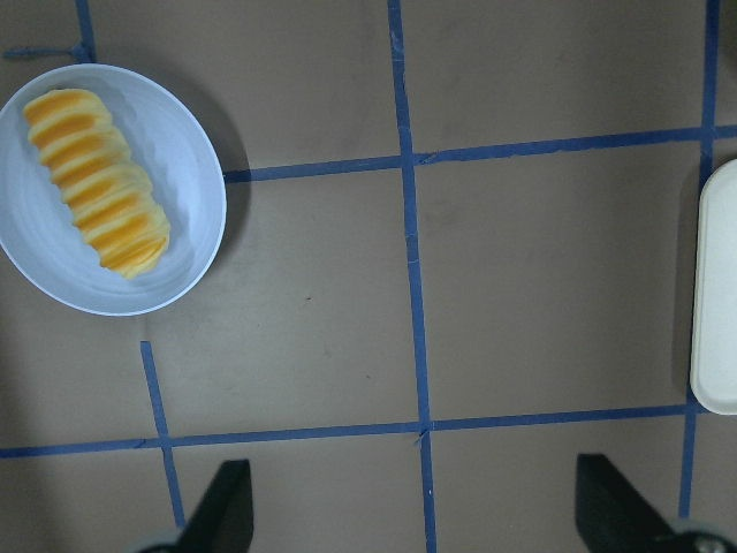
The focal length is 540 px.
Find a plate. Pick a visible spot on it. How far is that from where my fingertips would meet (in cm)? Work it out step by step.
Where the fingertips would meet: pixel (410, 469), depth ≈ 16.0 cm
Plate: pixel (169, 144), depth ≈ 44.0 cm
Forward = object depth - fingertip depth = 44.0 - 16.0 = 28.0 cm
Right of the fingertips ≈ -17.7 cm
Down from the fingertips ≈ -16.6 cm
Distance = sqrt(forward^2 + right^2 + down^2) = sqrt(28.0^2 + (-17.7)^2 + (-16.6)^2) = 37.1 cm
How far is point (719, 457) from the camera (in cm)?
48.7
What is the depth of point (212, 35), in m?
0.42
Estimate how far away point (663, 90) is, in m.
0.41
